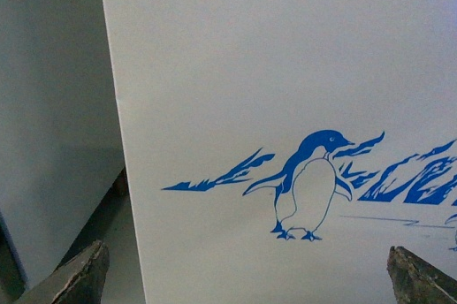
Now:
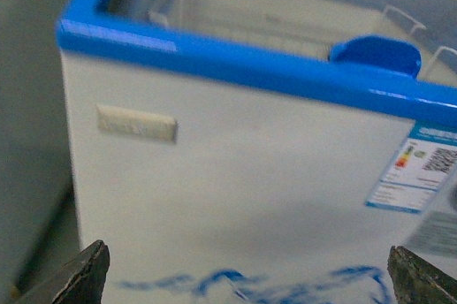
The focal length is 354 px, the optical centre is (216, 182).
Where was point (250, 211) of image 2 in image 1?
[307, 273]
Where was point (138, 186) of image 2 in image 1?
[196, 259]
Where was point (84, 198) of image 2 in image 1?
[148, 274]
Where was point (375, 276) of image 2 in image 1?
out of view
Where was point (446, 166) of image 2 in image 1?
out of view
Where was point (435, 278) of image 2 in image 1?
on the gripper
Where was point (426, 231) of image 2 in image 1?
out of view
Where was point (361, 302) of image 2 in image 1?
out of view
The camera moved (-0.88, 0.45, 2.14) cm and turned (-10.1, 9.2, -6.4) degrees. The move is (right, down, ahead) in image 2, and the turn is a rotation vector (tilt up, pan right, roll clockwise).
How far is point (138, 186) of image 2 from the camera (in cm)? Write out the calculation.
In image 1: (196, 259)
Lens distortion: small
With the camera's turn undone = (196, 259) rotated by (10.1, -9.2, 6.4) degrees = (134, 191)
Disparity in y = 191 - 186 = 5 px, too small to triangulate
Depth by eye ≈ 37.0 cm
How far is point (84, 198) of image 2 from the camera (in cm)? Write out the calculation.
In image 1: (148, 274)
Lens distortion: small
With the camera's turn undone = (148, 274) rotated by (10.1, -9.2, 6.4) degrees = (83, 201)
Disparity in y = 201 - 198 = 3 px, too small to triangulate
Depth by eye ≈ 38.5 cm
